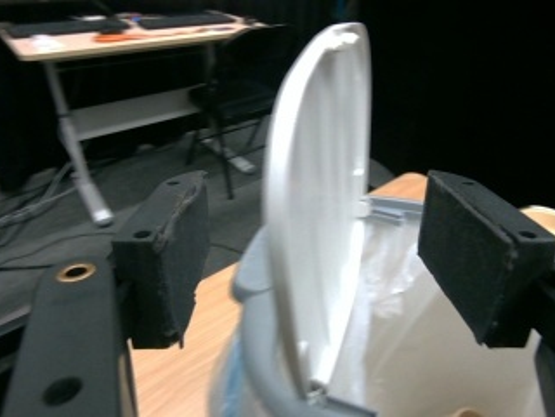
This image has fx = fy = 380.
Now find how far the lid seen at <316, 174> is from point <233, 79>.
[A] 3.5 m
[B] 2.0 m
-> [B]
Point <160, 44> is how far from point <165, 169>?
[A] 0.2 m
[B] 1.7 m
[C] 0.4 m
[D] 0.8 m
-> [D]
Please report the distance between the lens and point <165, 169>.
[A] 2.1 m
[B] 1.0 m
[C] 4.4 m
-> [A]
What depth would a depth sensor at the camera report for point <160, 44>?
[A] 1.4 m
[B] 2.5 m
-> [A]
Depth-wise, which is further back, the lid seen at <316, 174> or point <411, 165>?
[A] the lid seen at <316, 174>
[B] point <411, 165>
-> [B]
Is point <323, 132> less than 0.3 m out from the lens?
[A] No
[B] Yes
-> [B]
